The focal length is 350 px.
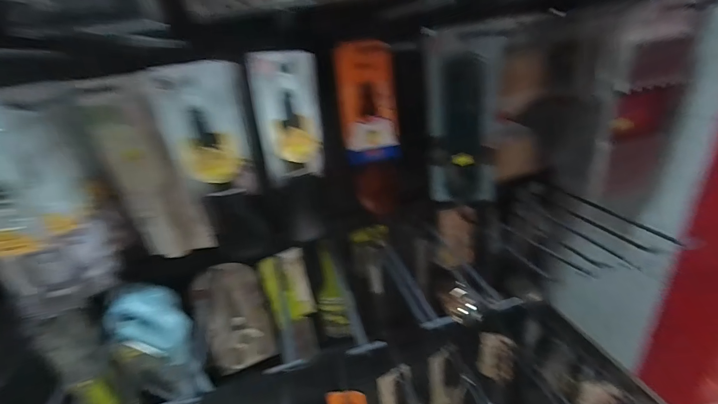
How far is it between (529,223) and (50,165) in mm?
796

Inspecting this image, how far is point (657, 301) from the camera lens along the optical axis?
0.62 m

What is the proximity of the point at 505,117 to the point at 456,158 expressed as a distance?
0.329 ft

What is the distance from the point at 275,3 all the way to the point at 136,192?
1.020 ft

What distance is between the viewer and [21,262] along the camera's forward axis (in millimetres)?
382

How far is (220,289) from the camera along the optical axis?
66.4cm

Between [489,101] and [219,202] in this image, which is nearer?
[219,202]

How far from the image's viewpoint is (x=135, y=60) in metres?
0.40

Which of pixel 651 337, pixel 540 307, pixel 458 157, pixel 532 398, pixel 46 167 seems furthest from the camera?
pixel 532 398

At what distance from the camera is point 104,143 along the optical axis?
0.43 meters

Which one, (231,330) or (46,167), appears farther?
(231,330)

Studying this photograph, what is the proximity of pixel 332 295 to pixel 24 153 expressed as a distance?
1.756 feet

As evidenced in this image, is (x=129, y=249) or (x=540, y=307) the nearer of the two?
(x=129, y=249)

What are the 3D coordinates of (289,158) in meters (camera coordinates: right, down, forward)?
(-0.088, -0.055, 0.436)

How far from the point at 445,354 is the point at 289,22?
737mm

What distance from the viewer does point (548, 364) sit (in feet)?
2.76

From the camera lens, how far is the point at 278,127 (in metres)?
0.42

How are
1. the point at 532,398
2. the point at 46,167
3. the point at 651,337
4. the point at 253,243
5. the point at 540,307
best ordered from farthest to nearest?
the point at 532,398 → the point at 540,307 → the point at 651,337 → the point at 253,243 → the point at 46,167

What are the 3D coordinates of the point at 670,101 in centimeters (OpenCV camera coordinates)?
(47.7, -15.4, 52.9)

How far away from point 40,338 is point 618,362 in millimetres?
1113

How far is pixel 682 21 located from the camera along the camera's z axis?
47.9 centimetres

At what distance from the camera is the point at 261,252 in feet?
1.64

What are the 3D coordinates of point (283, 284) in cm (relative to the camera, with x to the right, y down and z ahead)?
(-14.3, 15.8, 65.8)
